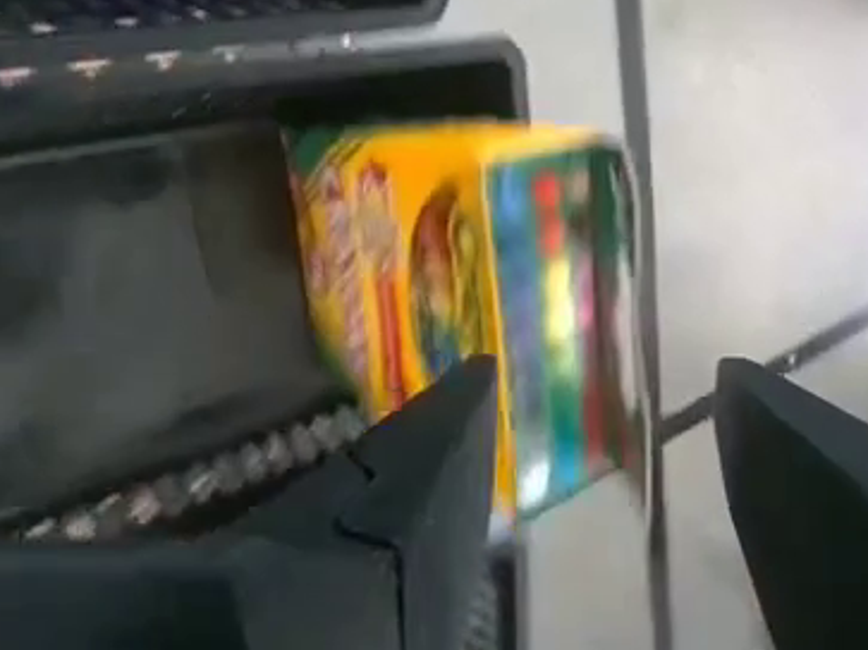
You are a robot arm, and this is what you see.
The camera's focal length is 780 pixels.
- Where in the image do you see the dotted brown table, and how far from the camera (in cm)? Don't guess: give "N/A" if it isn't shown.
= N/A
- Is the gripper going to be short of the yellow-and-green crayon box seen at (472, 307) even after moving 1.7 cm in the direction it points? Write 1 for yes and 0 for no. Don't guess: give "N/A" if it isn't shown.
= 1
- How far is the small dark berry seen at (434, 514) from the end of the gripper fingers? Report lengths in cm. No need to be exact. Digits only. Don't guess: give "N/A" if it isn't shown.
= N/A
